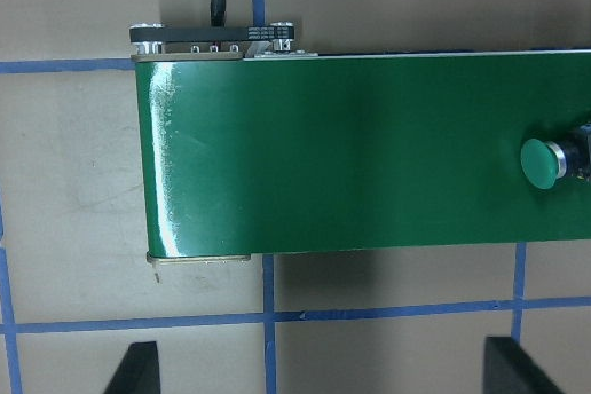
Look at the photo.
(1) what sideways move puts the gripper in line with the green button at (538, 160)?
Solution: Maybe 183 mm right.
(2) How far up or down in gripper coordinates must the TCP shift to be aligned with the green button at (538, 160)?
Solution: It's 30 mm up.
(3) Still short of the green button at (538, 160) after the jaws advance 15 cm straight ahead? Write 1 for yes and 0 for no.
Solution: 1
